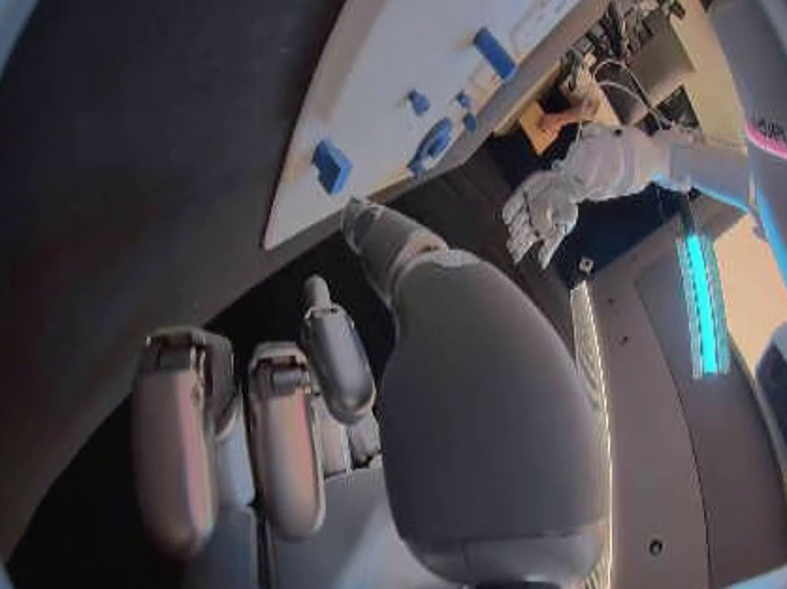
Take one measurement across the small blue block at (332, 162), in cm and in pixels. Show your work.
Physical size ≈ 2.1 cm
Endpoints: (318, 177), (344, 152)
Size in pixels = sqrt((344 - 318)^2 + (177 - 152)^2) = 36 px
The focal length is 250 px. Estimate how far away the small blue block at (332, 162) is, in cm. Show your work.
Distance = focal length * physical size / size in pixels = 250 * 2.1 / 36 = 14.6 cm
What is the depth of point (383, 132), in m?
0.20
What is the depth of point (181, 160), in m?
0.08
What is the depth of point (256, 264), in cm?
21.9
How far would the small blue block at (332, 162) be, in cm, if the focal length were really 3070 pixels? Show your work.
Distance = focal length * physical size / size in pixels = 3070 * 2.1 / 36 = 179.1 cm
